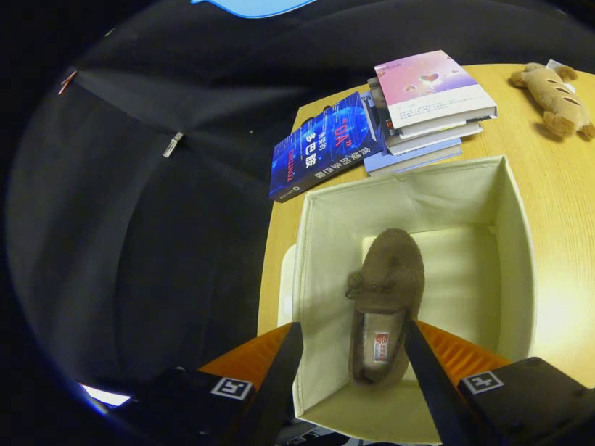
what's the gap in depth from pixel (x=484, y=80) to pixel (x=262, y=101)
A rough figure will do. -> About 0.42 meters
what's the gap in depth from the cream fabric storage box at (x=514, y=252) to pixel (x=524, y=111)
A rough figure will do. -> About 0.09 meters
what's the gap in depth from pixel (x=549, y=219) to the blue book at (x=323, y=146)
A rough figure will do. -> About 0.26 meters
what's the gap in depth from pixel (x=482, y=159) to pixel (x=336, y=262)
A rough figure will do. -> About 0.14 meters
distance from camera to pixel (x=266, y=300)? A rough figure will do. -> About 0.51 meters
